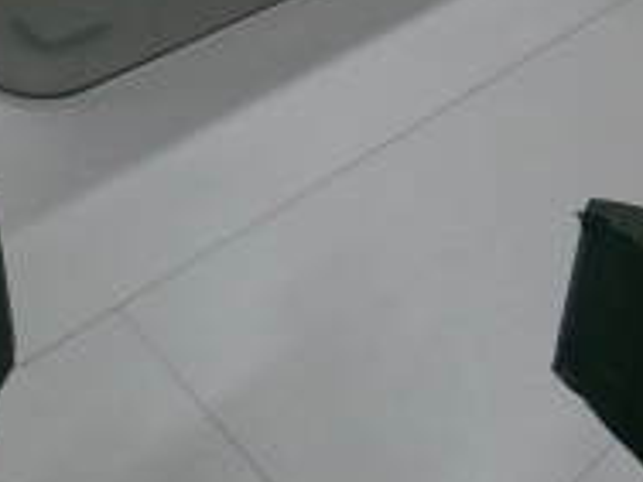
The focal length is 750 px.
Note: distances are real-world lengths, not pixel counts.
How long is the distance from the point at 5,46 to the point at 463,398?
15.3 centimetres

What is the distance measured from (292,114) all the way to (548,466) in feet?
0.374

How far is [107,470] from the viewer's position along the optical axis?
0.458ft

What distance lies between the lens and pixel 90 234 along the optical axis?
17.4cm

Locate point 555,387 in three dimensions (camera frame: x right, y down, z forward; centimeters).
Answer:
(5.3, 3.4, 17.6)

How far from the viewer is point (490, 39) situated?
25.4 centimetres

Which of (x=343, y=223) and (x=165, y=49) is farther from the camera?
(x=165, y=49)

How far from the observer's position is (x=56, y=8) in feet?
0.713

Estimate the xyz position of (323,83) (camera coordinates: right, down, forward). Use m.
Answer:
(0.000, -0.046, 0.225)

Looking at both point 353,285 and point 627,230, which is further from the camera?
point 353,285

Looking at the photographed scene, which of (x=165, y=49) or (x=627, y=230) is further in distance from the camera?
(x=165, y=49)

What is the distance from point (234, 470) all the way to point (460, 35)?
16.6 cm

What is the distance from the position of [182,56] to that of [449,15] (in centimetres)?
9.3

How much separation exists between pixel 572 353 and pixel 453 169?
0.116 m

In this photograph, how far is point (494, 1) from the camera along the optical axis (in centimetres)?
26.8

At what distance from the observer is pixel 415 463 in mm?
156

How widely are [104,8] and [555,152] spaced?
5.48 inches

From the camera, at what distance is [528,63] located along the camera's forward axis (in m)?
0.251

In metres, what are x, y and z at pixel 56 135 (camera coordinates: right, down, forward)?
(-0.069, -0.028, 0.190)

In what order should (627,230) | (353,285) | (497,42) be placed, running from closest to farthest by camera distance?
1. (627,230)
2. (353,285)
3. (497,42)

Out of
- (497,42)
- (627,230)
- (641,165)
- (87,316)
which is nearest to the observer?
(627,230)

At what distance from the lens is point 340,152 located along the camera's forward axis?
0.209 meters

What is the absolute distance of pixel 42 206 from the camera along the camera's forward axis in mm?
176
